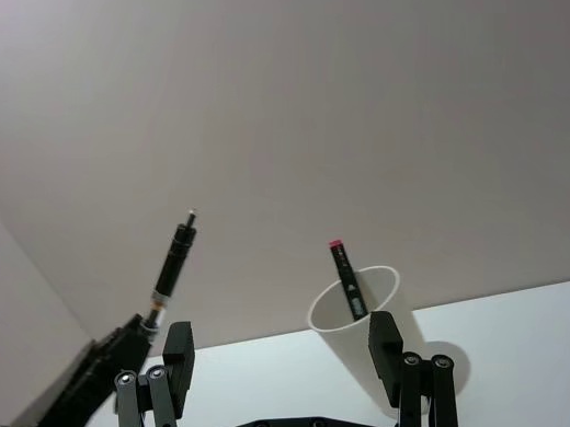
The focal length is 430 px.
the point at (524, 360) distance from viewpoint - 0.373 meters
the point at (216, 148) distance from viewpoint - 0.528 meters
depth diff the point at (223, 11) - the point at (71, 402) - 0.179 meters
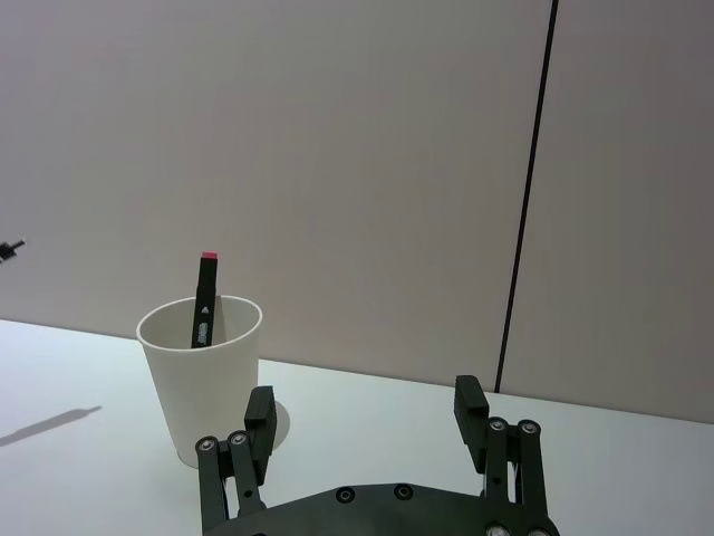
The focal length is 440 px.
the point at (63, 393) distance from viewpoint - 0.424 meters
the point at (598, 217) distance from viewpoint - 0.355 meters
depth diff the point at (512, 350) - the point at (501, 31) - 0.093 meters
